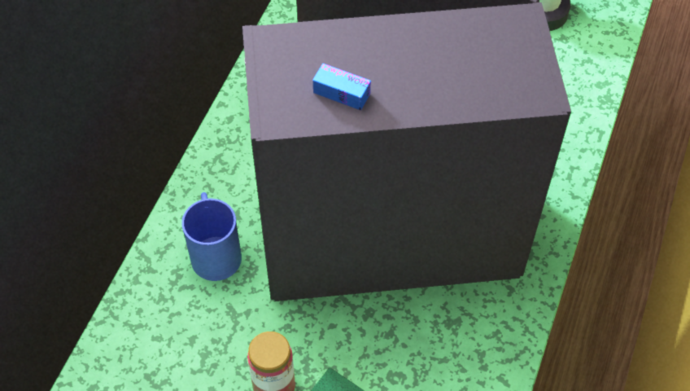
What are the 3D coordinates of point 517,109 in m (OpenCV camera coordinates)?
(0.213, -0.106, 1.333)

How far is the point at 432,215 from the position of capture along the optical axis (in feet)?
4.915

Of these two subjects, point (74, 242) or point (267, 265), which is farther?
point (74, 242)

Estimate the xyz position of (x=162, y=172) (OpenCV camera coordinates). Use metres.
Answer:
(-0.370, -0.047, 2.184)

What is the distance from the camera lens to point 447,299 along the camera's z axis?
65.62 inches

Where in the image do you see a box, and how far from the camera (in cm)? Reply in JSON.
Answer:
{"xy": [342, 86], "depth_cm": 131.8}

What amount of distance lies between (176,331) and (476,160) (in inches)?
21.70

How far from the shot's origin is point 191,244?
1.606 m

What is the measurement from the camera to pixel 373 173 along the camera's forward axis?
4.576ft

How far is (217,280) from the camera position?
5.522 feet

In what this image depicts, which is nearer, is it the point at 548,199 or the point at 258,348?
the point at 258,348

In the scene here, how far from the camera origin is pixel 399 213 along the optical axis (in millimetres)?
1483

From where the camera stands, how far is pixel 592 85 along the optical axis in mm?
1894

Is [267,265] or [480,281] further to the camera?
[480,281]

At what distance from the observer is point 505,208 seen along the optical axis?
59.24 inches

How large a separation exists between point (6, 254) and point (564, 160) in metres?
0.913

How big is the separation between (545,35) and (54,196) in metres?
0.843

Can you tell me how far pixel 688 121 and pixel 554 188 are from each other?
108.8 cm
